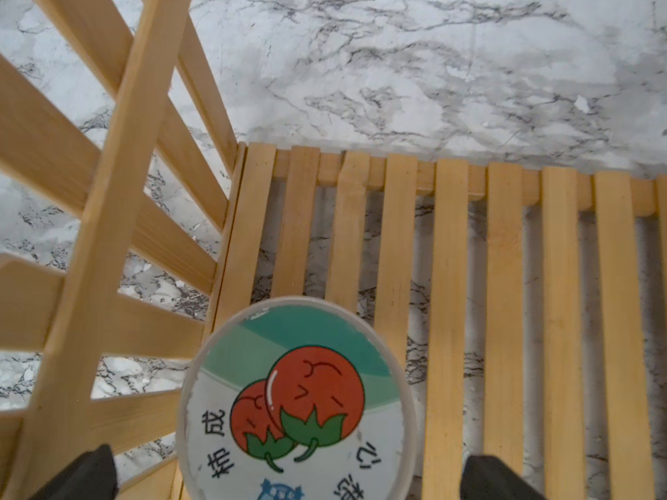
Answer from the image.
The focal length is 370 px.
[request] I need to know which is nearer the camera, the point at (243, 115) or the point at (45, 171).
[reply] the point at (45, 171)
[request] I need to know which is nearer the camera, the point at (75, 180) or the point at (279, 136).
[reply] the point at (75, 180)
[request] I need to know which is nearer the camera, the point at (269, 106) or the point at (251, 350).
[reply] the point at (251, 350)
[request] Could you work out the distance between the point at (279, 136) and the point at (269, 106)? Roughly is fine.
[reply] 3 centimetres
